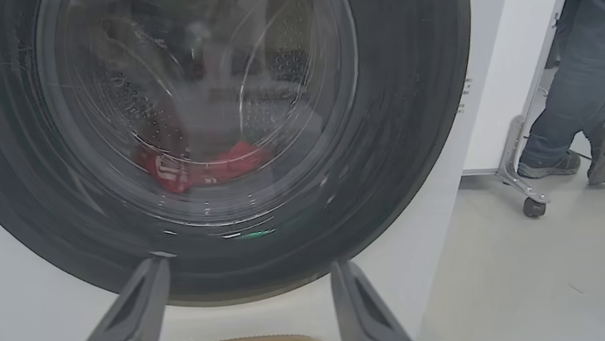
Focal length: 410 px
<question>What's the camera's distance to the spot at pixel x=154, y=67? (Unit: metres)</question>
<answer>about 0.423 metres</answer>
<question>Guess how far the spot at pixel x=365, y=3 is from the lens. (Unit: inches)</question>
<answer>about 15.2 inches</answer>
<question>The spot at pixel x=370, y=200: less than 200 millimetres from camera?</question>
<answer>no</answer>
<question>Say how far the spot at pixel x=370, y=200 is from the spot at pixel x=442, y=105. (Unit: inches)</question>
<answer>about 4.4 inches</answer>
